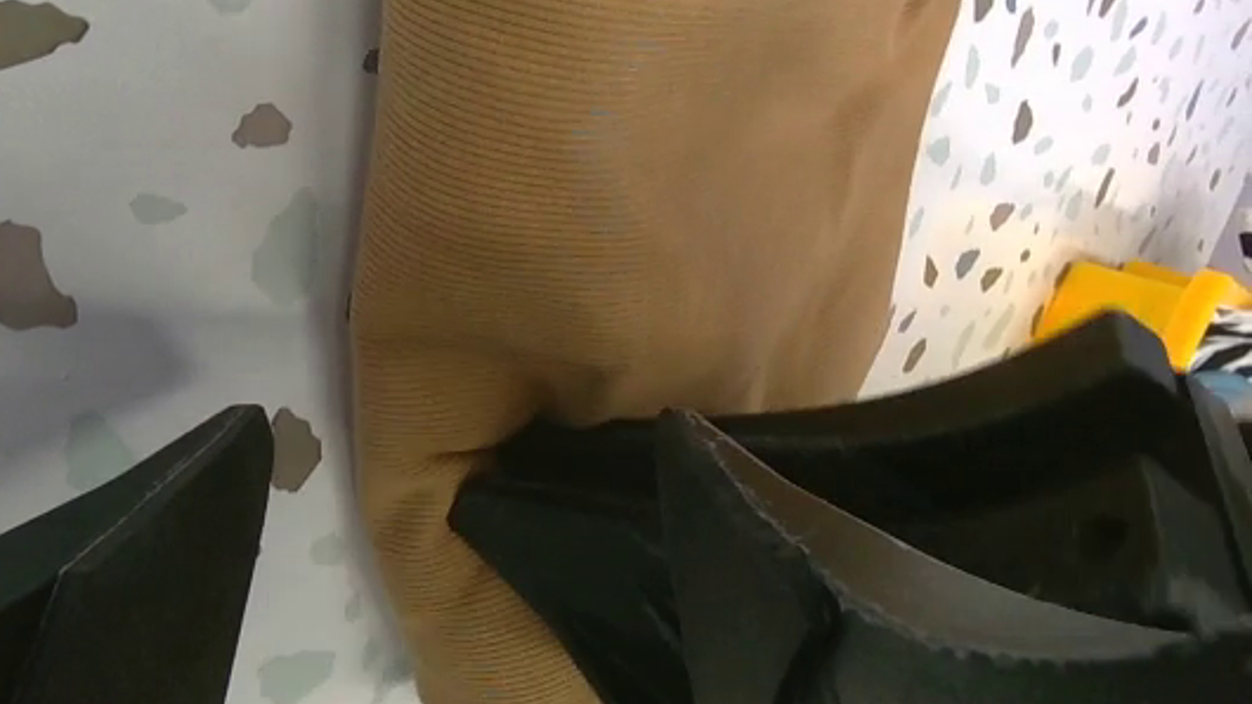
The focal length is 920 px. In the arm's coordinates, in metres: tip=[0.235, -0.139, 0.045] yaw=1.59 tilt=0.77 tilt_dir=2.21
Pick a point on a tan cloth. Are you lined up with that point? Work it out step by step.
Tan cloth: pixel (667, 36)
Where the gripper would land if lowered straight down: (384, 365)
Offset right in the picture ≈ 0.043 m
Offset up in the picture ≈ 0.057 m
Picture right, in the arm's axes = (cos(yaw), sin(yaw)) = (cos(1.59), sin(1.59)) = (-0.019, 1.000)
Picture up, in the arm's axes = (-sin(yaw), cos(yaw)) = (-1.000, -0.019)
Move = offset right * picture right + offset up * picture up = 0.043 * (-0.019, 1.000) + 0.057 * (-1.000, -0.019) = (-0.058, 0.042) m
Goal = tip + move = (0.235, -0.139) + (-0.058, 0.042) = (0.177, -0.097) m
Distance to move = sqrt((-0.058)^2 + 0.042^2) = 0.072 m
Lined up (within 0.02 m)? 0.072 >= 0.02, so no
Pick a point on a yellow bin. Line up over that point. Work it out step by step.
Yellow bin: pixel (1175, 303)
Where the gripper would land if lowered straight down: (384, 365)
Offset right in the picture ≈ 0.378 m
Offset up in the picture ≈ -0.090 m (as if seen from straight overhead; perspective puts the point's pixel above the landing spot)
Picture right, in the arm's axes = (cos(yaw), sin(yaw)) = (cos(1.59), sin(1.59)) = (-0.019, 1.000)
Picture up, in the arm's axes = (-sin(yaw), cos(yaw)) = (-1.000, -0.019)
Move = offset right * picture right + offset up * picture up = 0.378 * (-0.019, 1.000) + (-0.090) * (-1.000, -0.019) = (0.083, 0.380) m
Goal = tip + move = (0.235, -0.139) + (0.083, 0.380) = (0.318, 0.241) m
Distance to move = sqrt(0.083^2 + 0.380^2) = 0.389 m
Lined up to begin with (within 0.02 m)? 0.389 >= 0.02, so no
